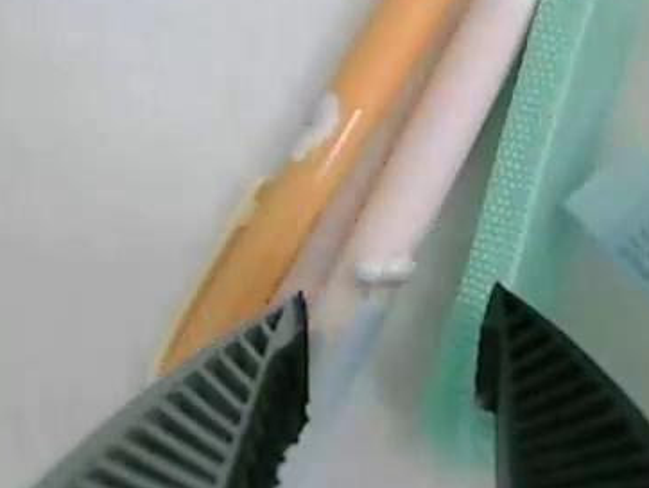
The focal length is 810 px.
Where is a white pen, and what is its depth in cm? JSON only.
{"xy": [432, 148], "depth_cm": 14.4}
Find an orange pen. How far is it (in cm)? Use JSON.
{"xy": [257, 255], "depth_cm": 14.7}
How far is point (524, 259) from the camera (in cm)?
14.3
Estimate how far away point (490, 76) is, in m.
0.146
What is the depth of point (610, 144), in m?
0.148
